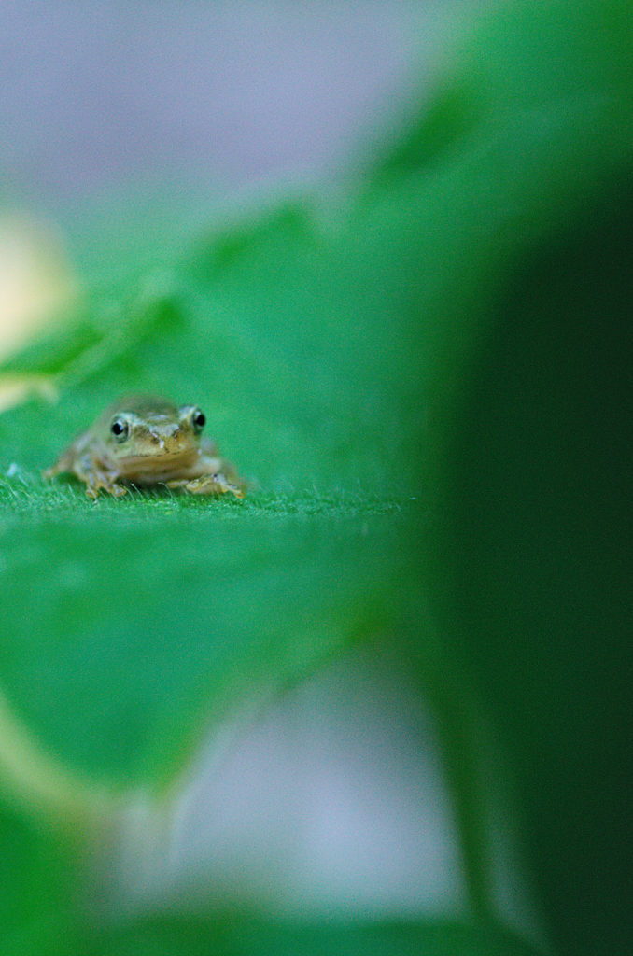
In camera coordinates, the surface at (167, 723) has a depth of 11.0 centimetres.
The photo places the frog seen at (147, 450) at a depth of 11.0 centimetres.
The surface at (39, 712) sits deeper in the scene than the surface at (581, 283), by 3.7 centimetres.
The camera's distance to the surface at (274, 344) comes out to 12.2 centimetres.
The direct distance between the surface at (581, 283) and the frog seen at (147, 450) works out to 4.7 centimetres.
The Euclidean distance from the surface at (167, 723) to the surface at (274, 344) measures 3.4 centimetres.
